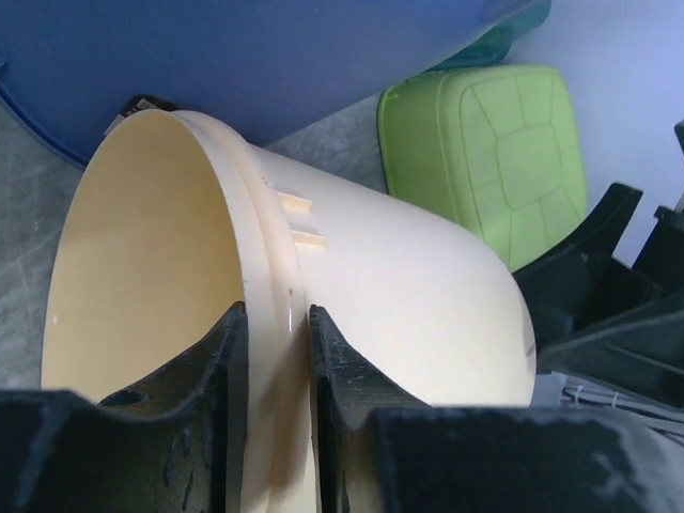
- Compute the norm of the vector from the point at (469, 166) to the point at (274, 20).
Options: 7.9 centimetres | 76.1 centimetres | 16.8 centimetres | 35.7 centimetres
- 35.7 centimetres
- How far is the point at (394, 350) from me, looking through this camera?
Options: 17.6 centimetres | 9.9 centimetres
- 17.6 centimetres
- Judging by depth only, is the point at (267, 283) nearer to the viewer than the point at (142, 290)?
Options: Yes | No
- Yes
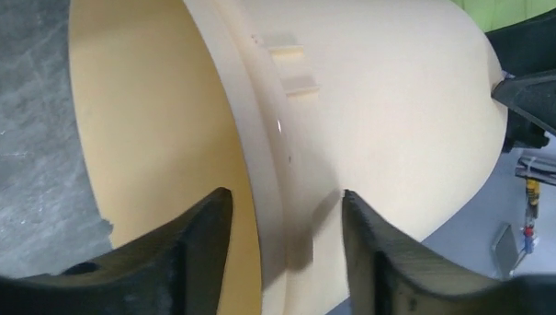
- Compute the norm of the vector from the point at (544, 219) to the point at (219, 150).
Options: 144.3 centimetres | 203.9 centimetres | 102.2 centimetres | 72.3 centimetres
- 102.2 centimetres
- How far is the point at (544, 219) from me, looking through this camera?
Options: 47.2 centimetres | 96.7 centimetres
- 96.7 centimetres
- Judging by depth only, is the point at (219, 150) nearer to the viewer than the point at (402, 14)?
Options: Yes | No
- No
